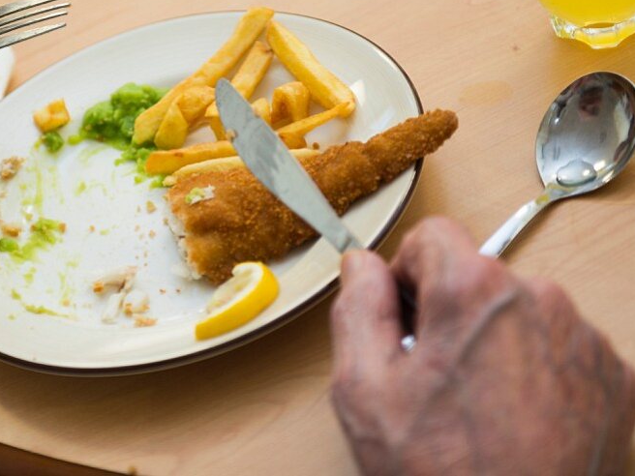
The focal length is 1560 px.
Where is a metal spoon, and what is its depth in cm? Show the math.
Location: (580, 145)
Endpoints: (493, 255), (629, 81)
Apparent span = √((629 − 493)² + (255 − 81)²) = 221 px
Physical span ≈ 11.2 cm
Depth = focal length × physical span ÷ apparent span = 1560 × 11.2 ÷ 221 = 79.1 cm
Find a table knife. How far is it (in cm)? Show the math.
Location: (289, 181)
Endpoints: (215, 89), (413, 345)
Apparent span = √((413 − 215)² + (345 − 89)²) = 324 px
Physical span ≈ 16.2 cm
Depth = focal length × physical span ÷ apparent span = 1560 × 16.2 ÷ 324 = 78.0 cm
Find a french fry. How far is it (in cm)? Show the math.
Location: (223, 165)
Endpoints: (163, 180), (317, 150)
Apparent span = √((317 − 163)² + (180 − 150)²) = 157 px
Physical span ≈ 8.6 cm
Depth = focal length × physical span ÷ apparent span = 1560 × 8.6 ÷ 157 = 85.5 cm
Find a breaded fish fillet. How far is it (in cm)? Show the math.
Location: (274, 222)
Endpoints: (182, 243), (457, 124)
Apparent span = √((457 − 182)² + (243 − 124)²) = 300 px
Physical span ≈ 15.5 cm
Depth = focal length × physical span ÷ apparent span = 1560 × 15.5 ÷ 300 = 80.6 cm
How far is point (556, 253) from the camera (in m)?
0.76
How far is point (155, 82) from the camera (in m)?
0.95
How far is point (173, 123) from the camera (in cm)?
90.1
